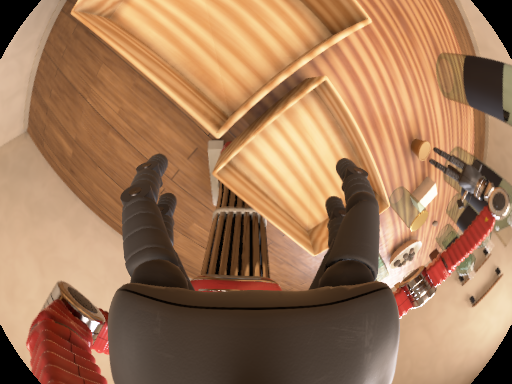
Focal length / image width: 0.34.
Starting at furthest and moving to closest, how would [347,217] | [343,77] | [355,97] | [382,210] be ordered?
[382,210] → [355,97] → [343,77] → [347,217]

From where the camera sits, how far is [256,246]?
24.39 inches

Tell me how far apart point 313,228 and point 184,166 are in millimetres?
1110

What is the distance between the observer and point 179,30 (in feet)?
0.837

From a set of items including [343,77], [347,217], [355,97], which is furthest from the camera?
[355,97]

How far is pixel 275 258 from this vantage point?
6.535 feet

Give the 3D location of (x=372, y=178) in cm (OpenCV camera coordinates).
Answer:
(34.0, -3.9, 42.7)

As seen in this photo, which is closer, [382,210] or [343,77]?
[343,77]

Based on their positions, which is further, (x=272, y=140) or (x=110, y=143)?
(x=110, y=143)

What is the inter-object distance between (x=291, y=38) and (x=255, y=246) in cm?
65.1

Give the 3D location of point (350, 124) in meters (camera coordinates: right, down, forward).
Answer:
(0.202, -0.144, 0.314)

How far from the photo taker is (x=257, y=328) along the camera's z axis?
2.4 centimetres

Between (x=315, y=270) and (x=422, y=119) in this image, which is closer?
(x=422, y=119)

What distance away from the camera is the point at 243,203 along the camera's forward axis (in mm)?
863

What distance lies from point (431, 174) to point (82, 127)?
8.514 ft

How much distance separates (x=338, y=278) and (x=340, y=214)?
0.090 metres

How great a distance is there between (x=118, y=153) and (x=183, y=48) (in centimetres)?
140.7

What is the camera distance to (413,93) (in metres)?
0.326

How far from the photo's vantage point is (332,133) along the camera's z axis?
41.5 centimetres

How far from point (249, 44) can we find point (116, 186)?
5.953 ft

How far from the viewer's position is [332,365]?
0.68 inches

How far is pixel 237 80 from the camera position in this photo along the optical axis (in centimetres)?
34.2

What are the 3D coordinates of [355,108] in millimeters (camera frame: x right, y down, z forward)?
(270, -226, 379)
